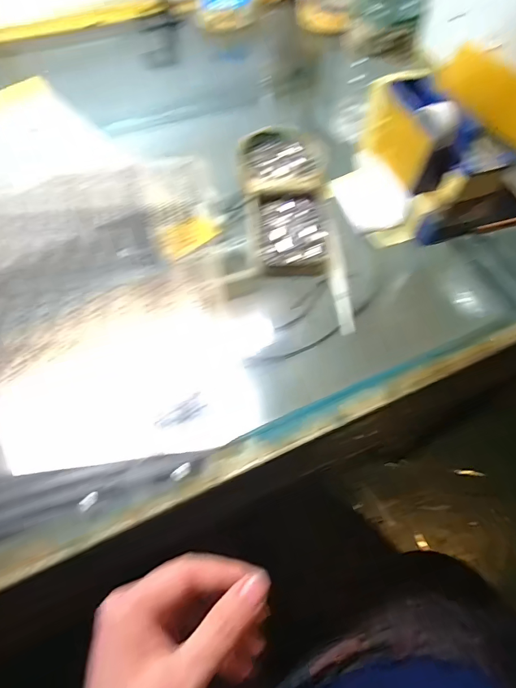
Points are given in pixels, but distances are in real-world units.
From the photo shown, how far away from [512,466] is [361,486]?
0.39 meters

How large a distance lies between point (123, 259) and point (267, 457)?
0.20m

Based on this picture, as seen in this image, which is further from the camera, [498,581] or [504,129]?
[498,581]

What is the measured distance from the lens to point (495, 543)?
3.186 feet

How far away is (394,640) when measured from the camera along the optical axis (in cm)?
35.9

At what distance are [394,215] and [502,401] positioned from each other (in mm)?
864

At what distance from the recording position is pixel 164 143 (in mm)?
676

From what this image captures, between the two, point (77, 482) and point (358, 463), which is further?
point (358, 463)

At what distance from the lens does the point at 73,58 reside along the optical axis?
0.56m

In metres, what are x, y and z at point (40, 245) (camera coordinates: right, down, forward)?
(-0.180, -0.082, 0.331)

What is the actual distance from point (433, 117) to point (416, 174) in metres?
0.04

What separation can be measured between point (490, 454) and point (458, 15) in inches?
38.86

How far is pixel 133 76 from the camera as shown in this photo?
0.59 metres

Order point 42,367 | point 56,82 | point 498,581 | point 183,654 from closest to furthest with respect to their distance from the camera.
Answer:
point 183,654, point 42,367, point 56,82, point 498,581

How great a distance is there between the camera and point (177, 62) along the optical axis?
0.59 metres

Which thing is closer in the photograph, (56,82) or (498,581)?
(56,82)

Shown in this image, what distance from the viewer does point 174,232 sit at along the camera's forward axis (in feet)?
1.13

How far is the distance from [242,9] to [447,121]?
40.1cm

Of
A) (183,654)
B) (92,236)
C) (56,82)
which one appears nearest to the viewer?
(183,654)

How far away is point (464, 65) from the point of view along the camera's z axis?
0.47 m

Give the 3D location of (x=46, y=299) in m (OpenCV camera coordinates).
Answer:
(-0.162, -0.034, 0.306)

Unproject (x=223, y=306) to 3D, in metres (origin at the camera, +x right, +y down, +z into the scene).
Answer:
(-0.027, -0.029, 0.311)

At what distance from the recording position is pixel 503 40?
1.399 ft
